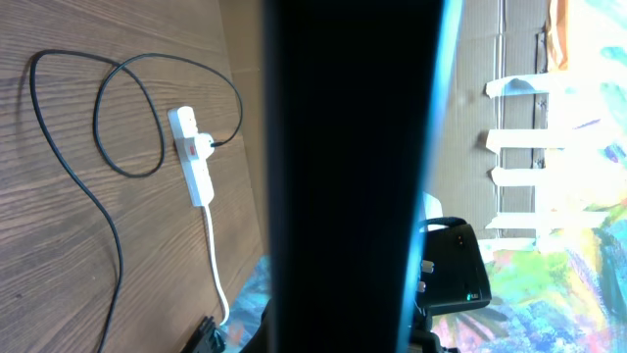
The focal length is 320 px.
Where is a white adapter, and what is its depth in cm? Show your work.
Pixel: (194, 148)
Edge pixels: (184, 106), (210, 200)
Apparent size = √((210 - 184)² + (200 - 106)²) = 98 px
Actual size ≈ 20.4 cm
Depth = focal length · actual size / apparent size = 320 · 20.4 / 98 = 66.6 cm
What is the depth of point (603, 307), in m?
0.96
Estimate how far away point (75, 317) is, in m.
0.39
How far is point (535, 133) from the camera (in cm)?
85.1
